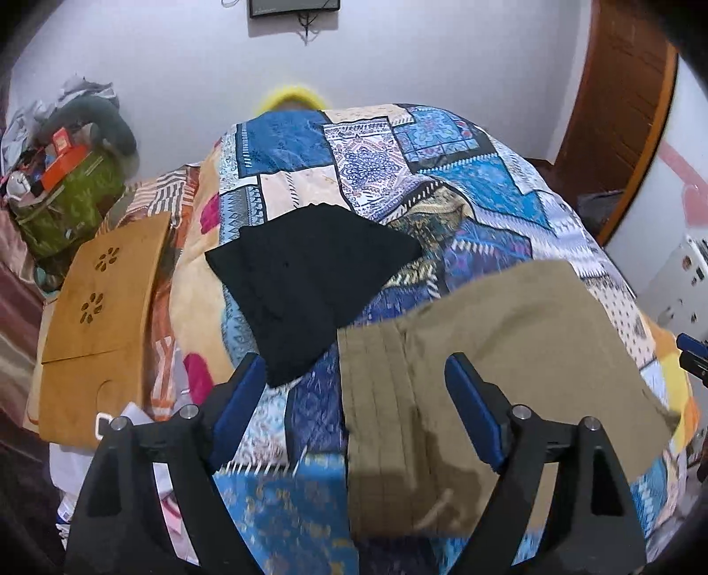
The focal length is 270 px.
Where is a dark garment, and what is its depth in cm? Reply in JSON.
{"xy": [301, 274], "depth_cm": 38.0}
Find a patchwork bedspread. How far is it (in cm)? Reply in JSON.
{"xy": [492, 228], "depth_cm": 34.2}
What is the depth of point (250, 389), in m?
0.090
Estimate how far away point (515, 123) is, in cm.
146.8
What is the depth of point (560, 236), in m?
0.444
